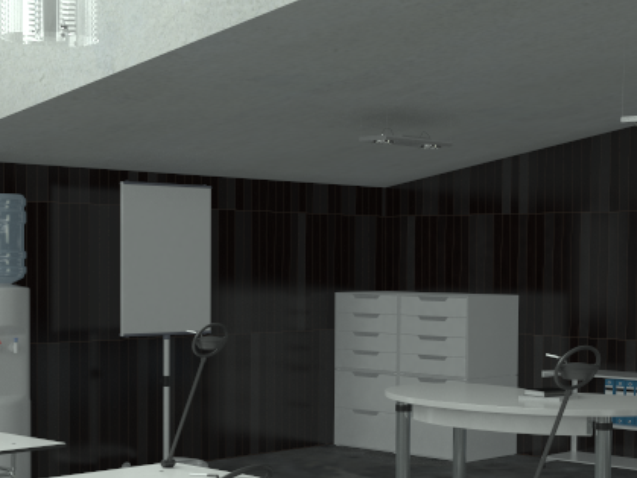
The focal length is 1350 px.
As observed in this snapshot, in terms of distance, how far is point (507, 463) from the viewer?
30.5 ft

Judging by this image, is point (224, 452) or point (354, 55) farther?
point (224, 452)

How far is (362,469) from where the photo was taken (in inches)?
355

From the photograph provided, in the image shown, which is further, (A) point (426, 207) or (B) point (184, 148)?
(A) point (426, 207)

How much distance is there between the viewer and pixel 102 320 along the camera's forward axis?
8.76 meters

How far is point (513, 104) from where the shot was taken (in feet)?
26.3

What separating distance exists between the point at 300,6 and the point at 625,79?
2676 mm

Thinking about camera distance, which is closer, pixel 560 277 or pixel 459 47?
pixel 459 47

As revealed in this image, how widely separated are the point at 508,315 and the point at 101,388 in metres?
2.93

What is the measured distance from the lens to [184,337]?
9236 mm

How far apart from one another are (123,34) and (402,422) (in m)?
2.36

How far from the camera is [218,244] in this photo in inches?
372

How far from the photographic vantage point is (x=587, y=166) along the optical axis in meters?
9.33

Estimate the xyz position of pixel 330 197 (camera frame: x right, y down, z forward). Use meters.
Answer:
(0.10, -0.31, 10.24)

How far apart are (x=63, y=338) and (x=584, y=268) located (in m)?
3.57

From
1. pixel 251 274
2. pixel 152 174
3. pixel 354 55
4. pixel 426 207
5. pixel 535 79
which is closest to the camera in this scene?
pixel 354 55

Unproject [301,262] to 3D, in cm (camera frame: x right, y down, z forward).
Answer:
(-12, 18, 1002)

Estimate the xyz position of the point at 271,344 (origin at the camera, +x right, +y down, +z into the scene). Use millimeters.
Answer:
(-340, 770, 9800)

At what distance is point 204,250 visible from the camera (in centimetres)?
881

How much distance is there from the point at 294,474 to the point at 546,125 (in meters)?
2.82

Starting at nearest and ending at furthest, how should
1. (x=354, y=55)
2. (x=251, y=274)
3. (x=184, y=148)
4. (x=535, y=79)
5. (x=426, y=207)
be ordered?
1. (x=354, y=55)
2. (x=535, y=79)
3. (x=184, y=148)
4. (x=251, y=274)
5. (x=426, y=207)

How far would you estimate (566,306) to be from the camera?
9429mm

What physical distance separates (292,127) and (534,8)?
2338 millimetres
